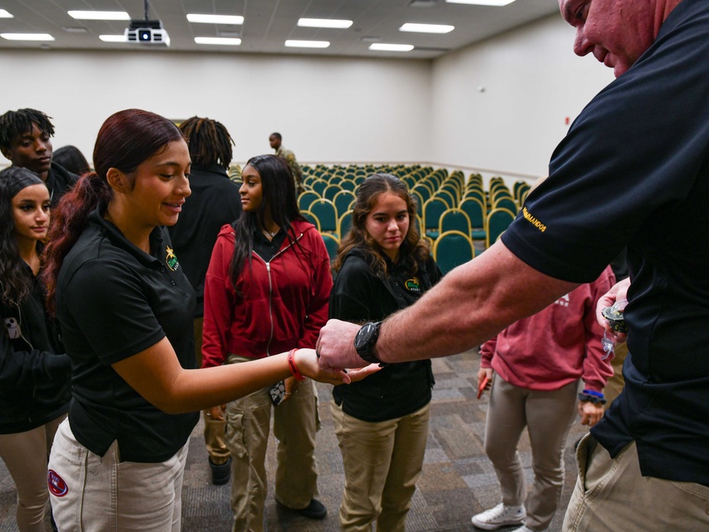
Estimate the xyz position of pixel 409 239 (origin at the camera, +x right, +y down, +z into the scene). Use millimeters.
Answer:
(224, -108, 2107)

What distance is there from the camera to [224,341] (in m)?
2.25

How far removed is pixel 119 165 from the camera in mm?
1246

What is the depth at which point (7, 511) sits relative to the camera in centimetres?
254

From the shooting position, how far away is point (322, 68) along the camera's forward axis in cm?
1562

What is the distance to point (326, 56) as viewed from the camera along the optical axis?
15572 mm

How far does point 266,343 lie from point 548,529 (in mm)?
1625

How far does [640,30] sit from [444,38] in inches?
513

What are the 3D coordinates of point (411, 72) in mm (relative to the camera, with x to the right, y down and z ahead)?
(1784, -6139, 16292)

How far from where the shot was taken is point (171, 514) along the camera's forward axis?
1.40m

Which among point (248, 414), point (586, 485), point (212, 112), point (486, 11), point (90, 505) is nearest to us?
point (586, 485)

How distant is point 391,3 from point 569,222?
9897mm

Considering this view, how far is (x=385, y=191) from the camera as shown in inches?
80.9

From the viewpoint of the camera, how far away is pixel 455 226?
6100mm

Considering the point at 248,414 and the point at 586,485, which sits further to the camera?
the point at 248,414

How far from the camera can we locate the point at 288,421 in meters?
2.35

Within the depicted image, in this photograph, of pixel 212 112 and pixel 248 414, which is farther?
pixel 212 112

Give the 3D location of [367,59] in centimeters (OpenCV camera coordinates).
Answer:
(40, -638, 1580)

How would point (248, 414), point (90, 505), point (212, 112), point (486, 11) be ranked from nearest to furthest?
point (90, 505) → point (248, 414) → point (486, 11) → point (212, 112)

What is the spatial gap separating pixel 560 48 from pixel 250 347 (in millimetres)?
9816

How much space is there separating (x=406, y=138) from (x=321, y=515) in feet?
49.8

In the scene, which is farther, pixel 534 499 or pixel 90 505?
pixel 534 499

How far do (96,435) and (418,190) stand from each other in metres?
7.98
